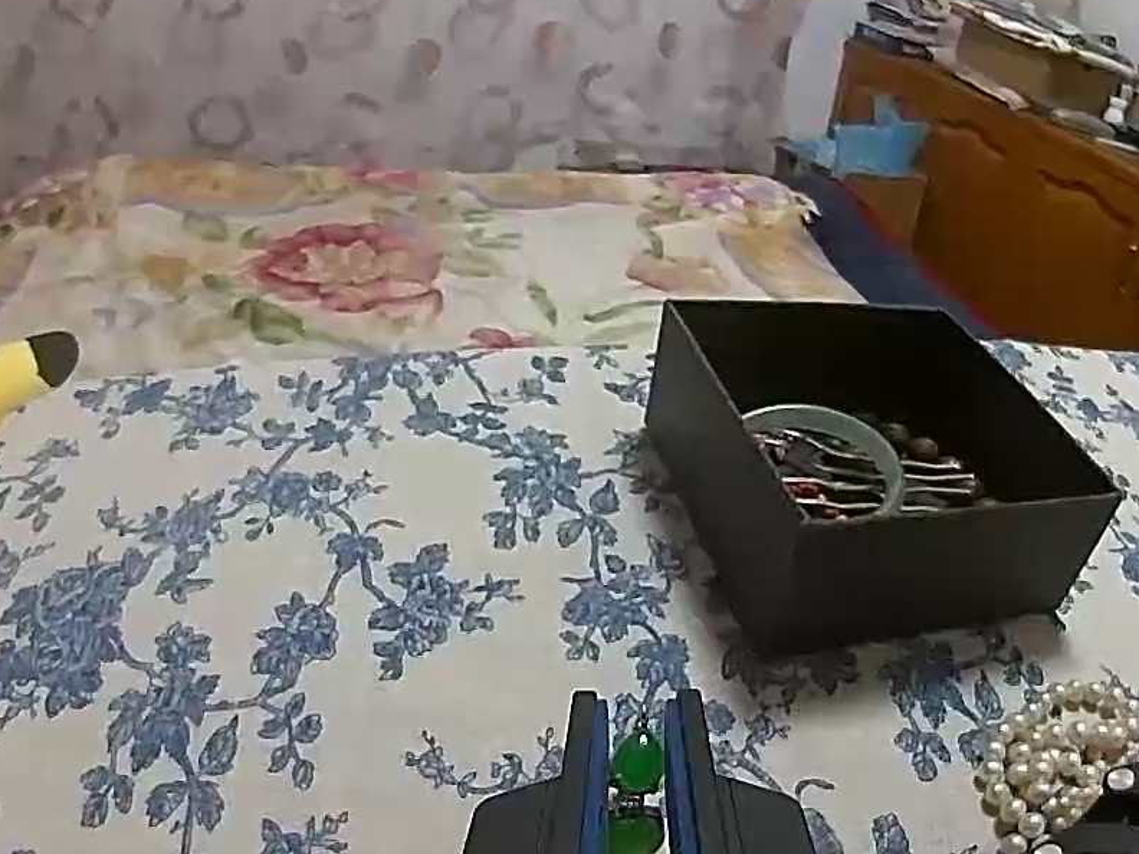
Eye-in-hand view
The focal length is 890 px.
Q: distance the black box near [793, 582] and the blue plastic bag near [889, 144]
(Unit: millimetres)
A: 1927 mm.
